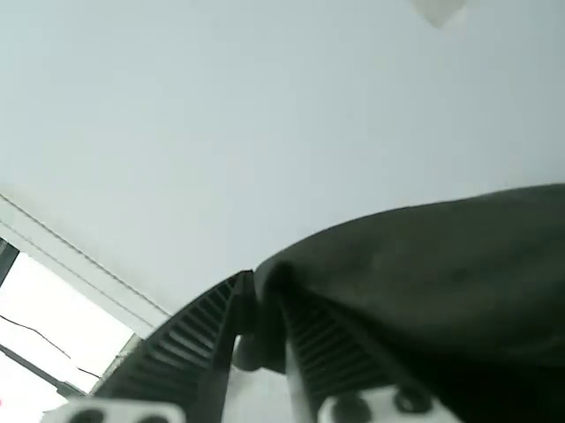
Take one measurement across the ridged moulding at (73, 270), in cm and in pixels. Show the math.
True size ≈ 4.6 cm
Edge pixels: (66, 280), (85, 254)
Size in pixels = √((85 − 66)² + (280 − 254)²) = 32 px
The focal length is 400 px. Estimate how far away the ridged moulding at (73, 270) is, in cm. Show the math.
Depth = focal length × true size / size in pixels = 400 × 4.6 / 32 = 57.5 cm
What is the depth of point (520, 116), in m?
0.50
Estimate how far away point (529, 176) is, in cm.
51.6
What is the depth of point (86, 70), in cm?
52.1
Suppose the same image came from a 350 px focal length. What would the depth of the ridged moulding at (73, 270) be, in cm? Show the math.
Depth = focal length × true size / size in pixels = 350 × 4.6 / 32 = 50.3 cm
